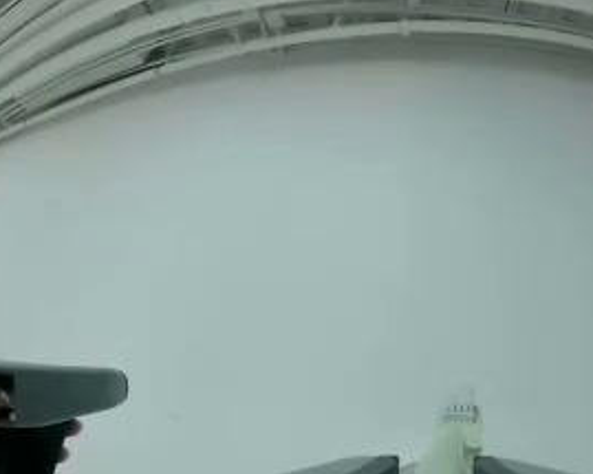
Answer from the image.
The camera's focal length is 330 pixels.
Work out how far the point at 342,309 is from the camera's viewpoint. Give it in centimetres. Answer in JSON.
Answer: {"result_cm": 87.3}
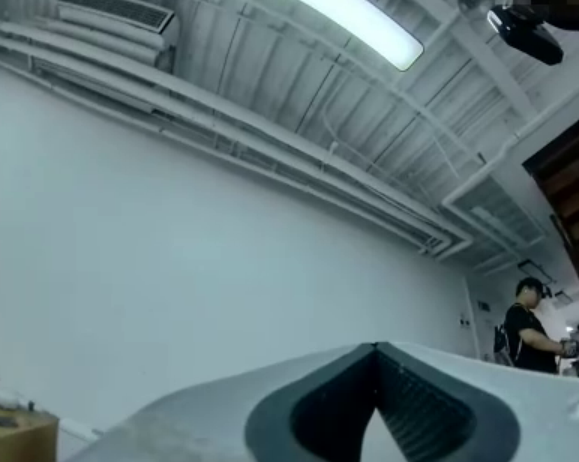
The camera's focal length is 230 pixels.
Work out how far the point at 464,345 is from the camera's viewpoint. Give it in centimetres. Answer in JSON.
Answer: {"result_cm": 165.4}
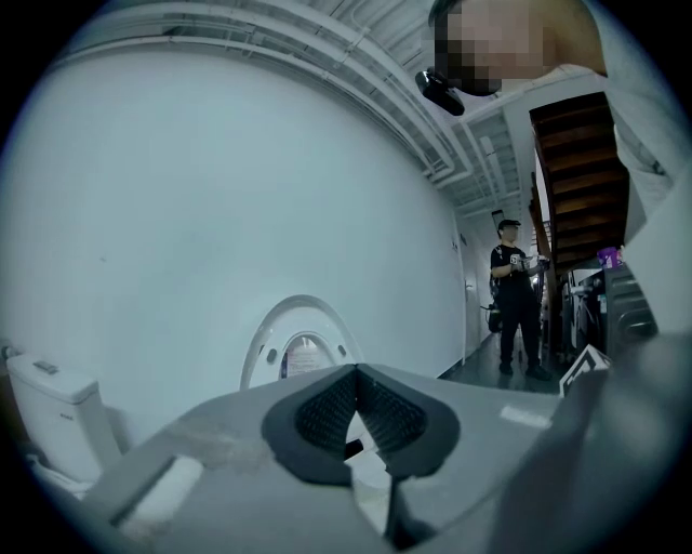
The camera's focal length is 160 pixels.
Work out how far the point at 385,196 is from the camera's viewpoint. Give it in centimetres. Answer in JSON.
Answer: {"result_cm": 102.7}
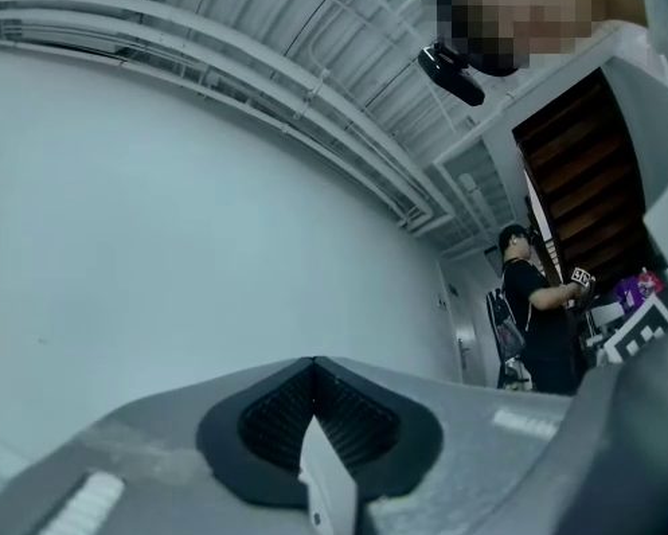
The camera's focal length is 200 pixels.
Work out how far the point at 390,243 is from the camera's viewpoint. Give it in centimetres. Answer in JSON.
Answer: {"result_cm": 173.1}
